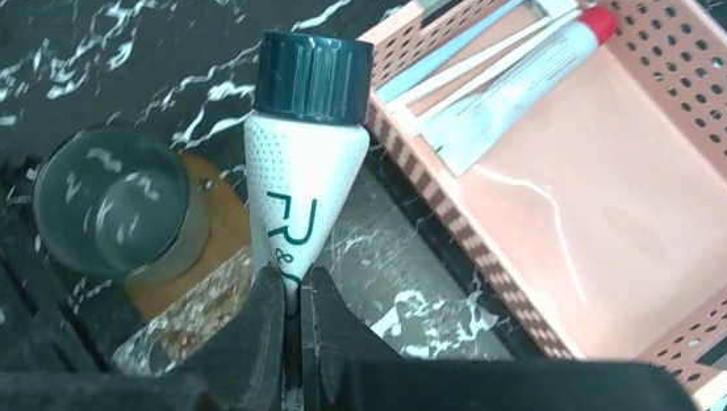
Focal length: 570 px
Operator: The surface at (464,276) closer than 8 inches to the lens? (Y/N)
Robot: N
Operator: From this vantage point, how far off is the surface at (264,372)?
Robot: 3.0 inches
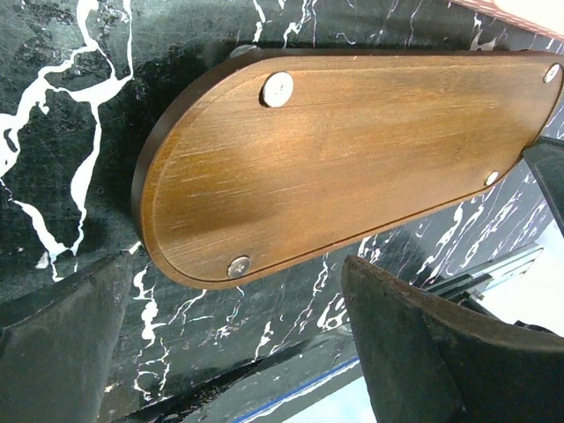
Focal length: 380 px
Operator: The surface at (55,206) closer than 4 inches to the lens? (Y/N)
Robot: N
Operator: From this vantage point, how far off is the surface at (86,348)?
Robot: 4.0 inches
